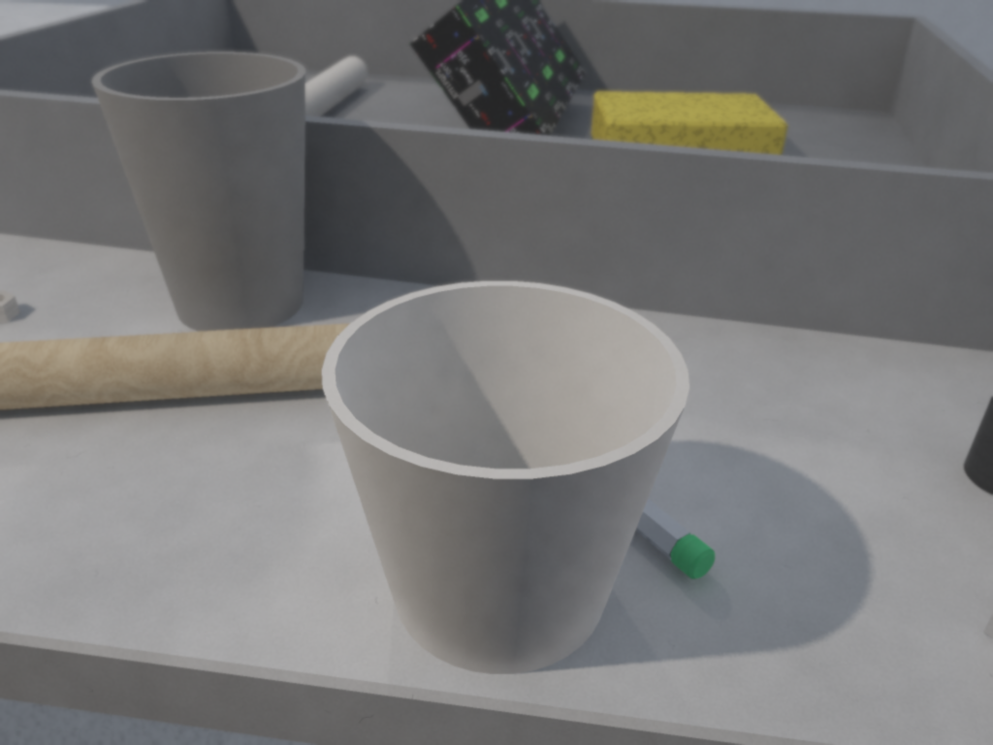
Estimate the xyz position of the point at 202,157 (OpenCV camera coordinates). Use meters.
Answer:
(-0.110, -0.080, 0.307)

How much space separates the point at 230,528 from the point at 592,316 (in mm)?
131

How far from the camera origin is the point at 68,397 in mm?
300

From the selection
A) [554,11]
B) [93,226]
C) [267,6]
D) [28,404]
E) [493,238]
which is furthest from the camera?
[267,6]

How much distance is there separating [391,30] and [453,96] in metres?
0.26

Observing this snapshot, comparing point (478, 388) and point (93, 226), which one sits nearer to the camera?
point (478, 388)

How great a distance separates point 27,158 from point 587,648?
0.37 metres

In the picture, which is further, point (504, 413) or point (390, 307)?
point (504, 413)

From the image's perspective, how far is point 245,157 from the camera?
1.027 ft

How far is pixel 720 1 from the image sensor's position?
11.132ft

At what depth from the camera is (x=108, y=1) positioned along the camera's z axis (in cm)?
372.2

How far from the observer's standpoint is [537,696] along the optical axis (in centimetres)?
20.9

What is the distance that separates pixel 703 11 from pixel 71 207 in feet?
1.64

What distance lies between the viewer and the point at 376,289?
397 mm

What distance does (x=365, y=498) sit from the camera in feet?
0.63

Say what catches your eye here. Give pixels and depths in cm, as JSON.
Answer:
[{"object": "box", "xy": [501, 65], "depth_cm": 50.3}]

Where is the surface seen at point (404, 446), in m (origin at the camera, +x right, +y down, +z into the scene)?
(-0.026, 0.021, 0.235)

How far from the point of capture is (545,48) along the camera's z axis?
1.966ft
